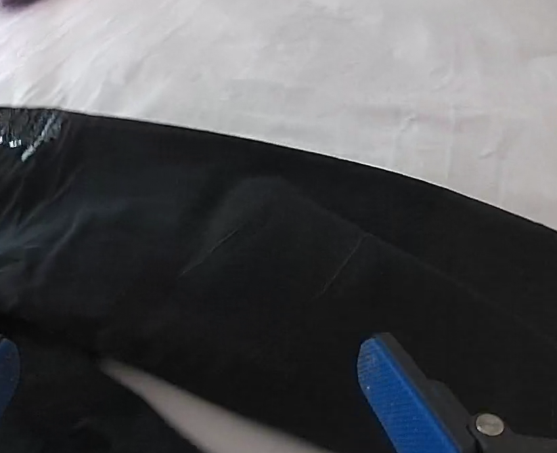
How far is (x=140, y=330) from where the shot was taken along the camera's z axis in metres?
0.175

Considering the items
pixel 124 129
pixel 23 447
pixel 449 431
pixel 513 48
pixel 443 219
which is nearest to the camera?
pixel 449 431

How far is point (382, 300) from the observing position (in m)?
0.180

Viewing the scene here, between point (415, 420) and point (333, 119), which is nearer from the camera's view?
point (415, 420)

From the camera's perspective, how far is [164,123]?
0.929 feet

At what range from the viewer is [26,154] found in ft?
0.885

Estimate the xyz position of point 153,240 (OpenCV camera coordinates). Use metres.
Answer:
(-0.065, 0.008, 0.210)

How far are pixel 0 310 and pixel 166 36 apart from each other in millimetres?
318

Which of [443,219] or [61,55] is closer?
[443,219]

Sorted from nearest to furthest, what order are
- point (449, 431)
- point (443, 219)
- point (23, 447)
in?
point (449, 431)
point (23, 447)
point (443, 219)

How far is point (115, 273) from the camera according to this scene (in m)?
0.195

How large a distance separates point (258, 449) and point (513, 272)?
14.8 cm

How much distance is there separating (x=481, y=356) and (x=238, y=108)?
231 millimetres

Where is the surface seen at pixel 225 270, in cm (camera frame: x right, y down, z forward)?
(-2.5, 2.1, 19.6)

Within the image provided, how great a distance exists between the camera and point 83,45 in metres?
0.387

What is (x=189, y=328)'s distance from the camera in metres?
0.176

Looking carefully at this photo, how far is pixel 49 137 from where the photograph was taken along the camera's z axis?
27.8 cm

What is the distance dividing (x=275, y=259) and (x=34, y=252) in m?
0.134

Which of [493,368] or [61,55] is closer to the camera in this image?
[493,368]

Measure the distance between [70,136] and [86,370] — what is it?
18.9 cm

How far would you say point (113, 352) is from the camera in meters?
0.172

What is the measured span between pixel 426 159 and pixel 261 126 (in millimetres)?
114

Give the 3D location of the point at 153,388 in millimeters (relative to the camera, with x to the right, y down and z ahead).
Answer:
(-52, 72, 166)
